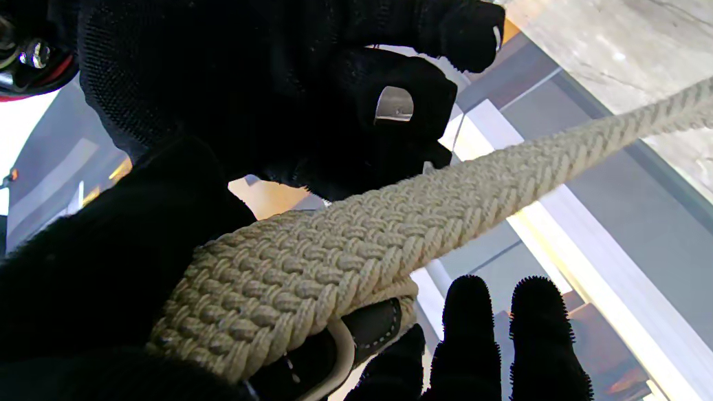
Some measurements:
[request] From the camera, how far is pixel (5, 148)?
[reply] 45.0 inches
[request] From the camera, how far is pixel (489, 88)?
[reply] 18.1 inches
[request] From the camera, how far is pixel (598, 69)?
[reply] 13.5 inches
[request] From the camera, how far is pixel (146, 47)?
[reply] 4.7 inches
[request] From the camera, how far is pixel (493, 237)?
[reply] 16.0 inches
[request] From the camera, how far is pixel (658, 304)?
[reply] 12.8 inches
